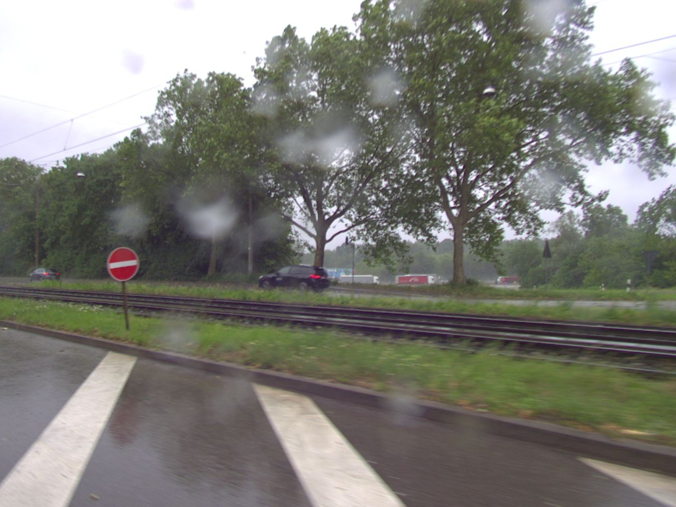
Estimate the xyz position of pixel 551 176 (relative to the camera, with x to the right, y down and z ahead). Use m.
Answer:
(13.78, -4.85, 32.94)

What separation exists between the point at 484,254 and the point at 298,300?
22145 millimetres

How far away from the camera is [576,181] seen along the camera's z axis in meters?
29.7

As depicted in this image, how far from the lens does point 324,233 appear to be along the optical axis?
36433 mm

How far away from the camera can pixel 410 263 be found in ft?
127

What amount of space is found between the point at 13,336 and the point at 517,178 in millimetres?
26777

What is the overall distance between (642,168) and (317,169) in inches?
670

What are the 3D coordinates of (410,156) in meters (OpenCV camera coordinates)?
(5.69, -7.51, 39.17)

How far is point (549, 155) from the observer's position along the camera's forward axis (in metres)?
28.0

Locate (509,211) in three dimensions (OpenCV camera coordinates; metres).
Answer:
(11.02, -2.69, 32.54)

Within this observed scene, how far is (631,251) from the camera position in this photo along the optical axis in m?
84.3

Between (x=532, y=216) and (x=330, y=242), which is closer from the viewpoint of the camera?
(x=532, y=216)

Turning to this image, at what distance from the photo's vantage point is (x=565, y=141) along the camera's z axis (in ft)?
103

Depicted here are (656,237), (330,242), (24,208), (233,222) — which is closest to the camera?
(330,242)

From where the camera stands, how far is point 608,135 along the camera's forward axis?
1015 inches

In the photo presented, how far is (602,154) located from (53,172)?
197 feet

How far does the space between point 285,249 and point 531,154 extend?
23.4m

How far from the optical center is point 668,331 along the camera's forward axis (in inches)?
386

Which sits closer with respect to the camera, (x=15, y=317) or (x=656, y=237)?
(x=15, y=317)

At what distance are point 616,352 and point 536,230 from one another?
92.2 ft

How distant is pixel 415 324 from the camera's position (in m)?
11.1

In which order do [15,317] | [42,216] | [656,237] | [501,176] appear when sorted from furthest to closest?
1. [656,237]
2. [42,216]
3. [501,176]
4. [15,317]

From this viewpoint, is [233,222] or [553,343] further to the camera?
[233,222]
